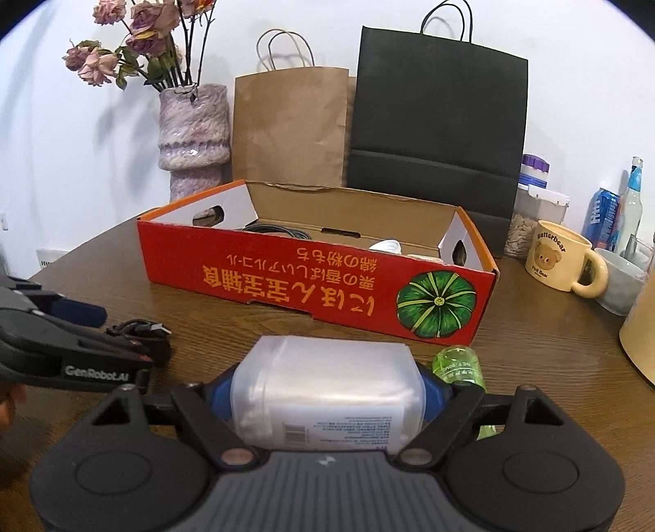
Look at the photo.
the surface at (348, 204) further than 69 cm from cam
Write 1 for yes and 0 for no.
0
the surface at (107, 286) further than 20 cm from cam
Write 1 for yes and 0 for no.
1
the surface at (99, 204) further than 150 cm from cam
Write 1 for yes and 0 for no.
0
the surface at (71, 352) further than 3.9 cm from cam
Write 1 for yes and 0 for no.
1
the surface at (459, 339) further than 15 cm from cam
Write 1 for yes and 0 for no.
1
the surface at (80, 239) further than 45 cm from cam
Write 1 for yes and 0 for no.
1
